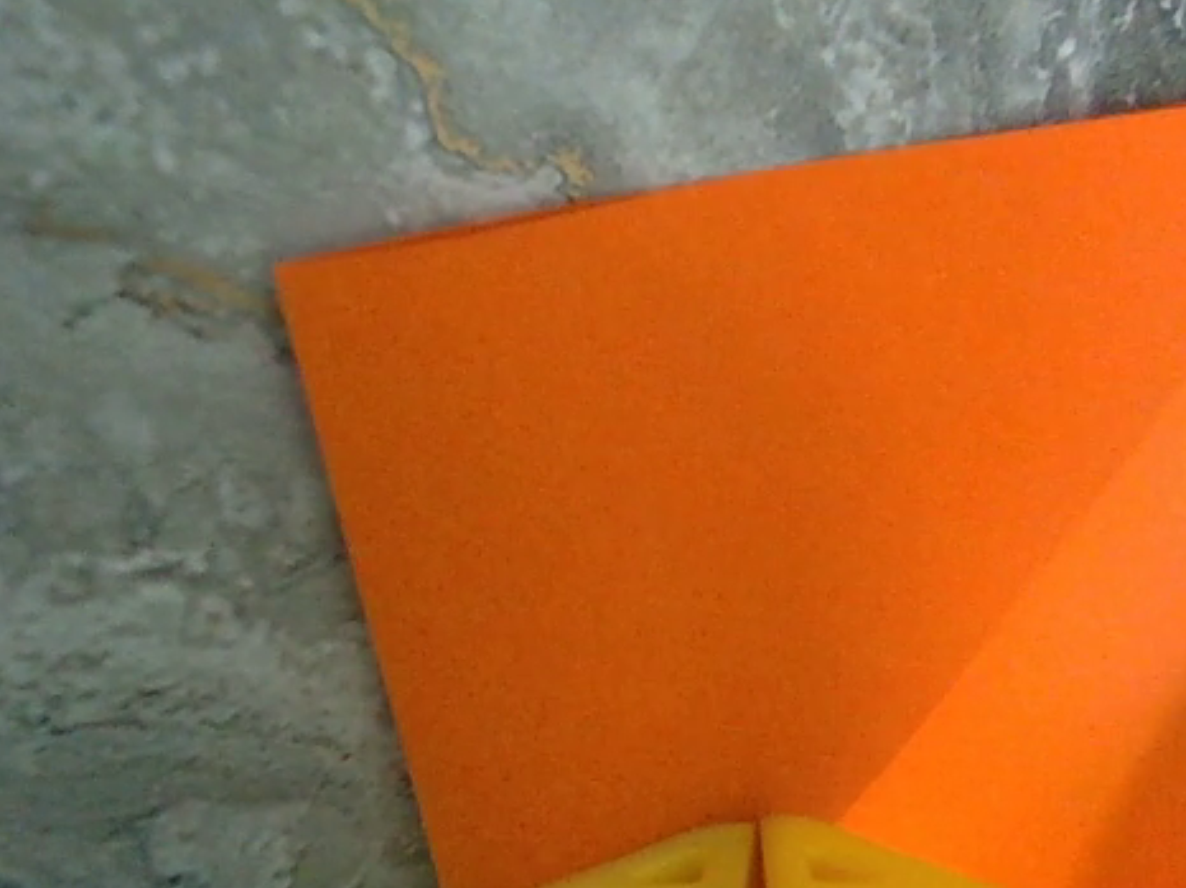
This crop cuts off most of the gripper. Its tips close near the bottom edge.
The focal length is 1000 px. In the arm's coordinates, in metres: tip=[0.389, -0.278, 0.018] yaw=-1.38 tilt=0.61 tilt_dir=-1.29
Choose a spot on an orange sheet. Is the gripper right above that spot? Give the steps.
Orange sheet: pixel (800, 489)
Going straight down, the gripper lands at: (748, 872)
Offset right in the image ≈ 0.003 m
Offset up in the image ≈ 0.038 m
Image right, in the arm's axes = (cos(yaw), sin(yaw)) = (cos(-1.38), sin(-1.38)) = (0.190, -0.982)
Image up, in the arm's axes = (-sin(yaw), cos(yaw)) = (0.982, 0.190)
Move = offset right × image right + offset up × image up = 0.003 × (0.190, -0.982) + 0.038 × (0.982, 0.190) = (0.038, 0.004) m
Goal = tip + move = (0.389, -0.278) + (0.038, 0.004) = (0.427, -0.274) m
Distance to move = √(0.038² + 0.004²) = 0.038 m
Lined up (within 0.02 m)? 0.038 ≥ 0.02, so no
